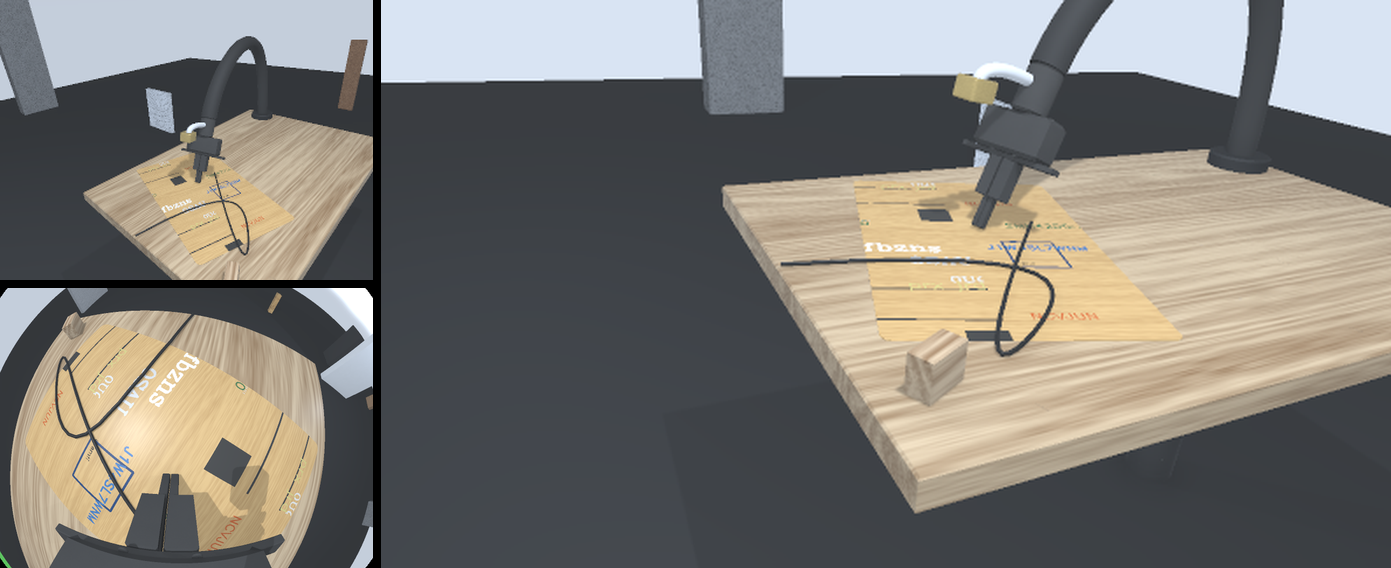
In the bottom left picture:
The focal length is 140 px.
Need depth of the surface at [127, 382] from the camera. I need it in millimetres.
About 152 mm.
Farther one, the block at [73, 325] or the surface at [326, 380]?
Probably the surface at [326, 380].
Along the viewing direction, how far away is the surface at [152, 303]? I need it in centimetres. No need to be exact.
I'd say 103 cm.
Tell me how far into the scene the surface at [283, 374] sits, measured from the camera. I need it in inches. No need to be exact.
6 in from the camera.
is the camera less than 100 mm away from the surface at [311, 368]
No
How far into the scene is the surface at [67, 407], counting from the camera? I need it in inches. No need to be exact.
Close to 6 in.
